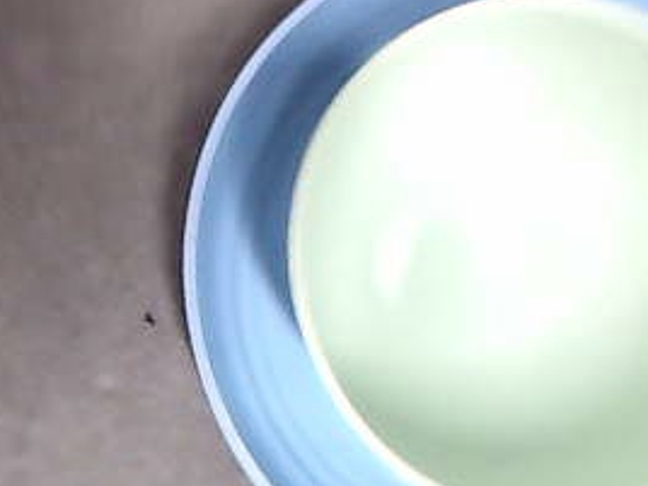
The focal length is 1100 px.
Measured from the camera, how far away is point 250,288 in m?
0.31

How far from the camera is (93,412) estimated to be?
0.30 meters

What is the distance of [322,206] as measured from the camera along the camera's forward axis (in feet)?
1.01

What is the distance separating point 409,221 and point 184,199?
66 millimetres

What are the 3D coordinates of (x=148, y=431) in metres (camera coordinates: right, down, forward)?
(-0.049, 0.053, 0.306)

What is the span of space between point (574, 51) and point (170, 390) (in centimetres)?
15.0

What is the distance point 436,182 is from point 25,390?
5.19 inches

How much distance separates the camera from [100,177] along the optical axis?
0.32m

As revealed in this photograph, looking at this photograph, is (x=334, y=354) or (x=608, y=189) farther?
(x=608, y=189)

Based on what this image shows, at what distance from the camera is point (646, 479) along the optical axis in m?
0.29

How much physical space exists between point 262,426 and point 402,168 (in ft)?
0.29

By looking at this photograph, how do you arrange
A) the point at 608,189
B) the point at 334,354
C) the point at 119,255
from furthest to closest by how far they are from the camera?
the point at 608,189 > the point at 119,255 > the point at 334,354

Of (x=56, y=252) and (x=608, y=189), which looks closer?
(x=56, y=252)

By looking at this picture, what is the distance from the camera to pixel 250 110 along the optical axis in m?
0.30

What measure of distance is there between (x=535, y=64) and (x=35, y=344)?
0.16 m

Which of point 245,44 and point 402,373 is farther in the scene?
point 245,44

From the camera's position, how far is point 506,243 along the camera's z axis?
13.08 inches

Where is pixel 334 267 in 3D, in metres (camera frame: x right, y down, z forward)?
(0.003, 0.007, 0.305)

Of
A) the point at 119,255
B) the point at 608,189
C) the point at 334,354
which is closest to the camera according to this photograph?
the point at 334,354

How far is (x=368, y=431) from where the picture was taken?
0.28 meters

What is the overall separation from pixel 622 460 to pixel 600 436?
0.01 meters

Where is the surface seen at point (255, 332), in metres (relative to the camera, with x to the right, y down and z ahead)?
(-0.019, 0.025, 0.308)

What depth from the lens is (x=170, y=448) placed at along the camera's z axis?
30.7 centimetres
